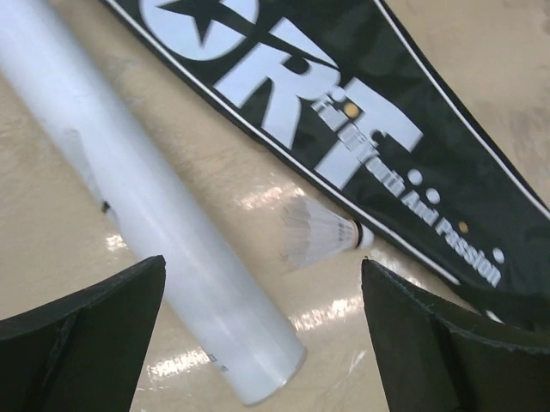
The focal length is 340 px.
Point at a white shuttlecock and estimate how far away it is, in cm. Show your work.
Pixel: (318, 233)
Endpoints: (315, 201), (332, 254)
Span in the image = sqrt((332 - 315)^2 + (254 - 201)^2) = 56 px
Actual span ≈ 4.7 cm
Depth = focal length * actual span / span in the image = 340 * 4.7 / 56 = 28.5 cm
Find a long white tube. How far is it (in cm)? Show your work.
Pixel: (247, 338)
Endpoints: (110, 217), (172, 171)
Span in the image = sqrt((172 - 110)^2 + (217 - 171)^2) = 77 px
Actual span ≈ 5.7 cm
Depth = focal length * actual span / span in the image = 340 * 5.7 / 77 = 25.2 cm
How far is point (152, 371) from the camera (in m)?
0.293
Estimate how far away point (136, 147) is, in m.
0.253
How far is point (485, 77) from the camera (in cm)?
34.7
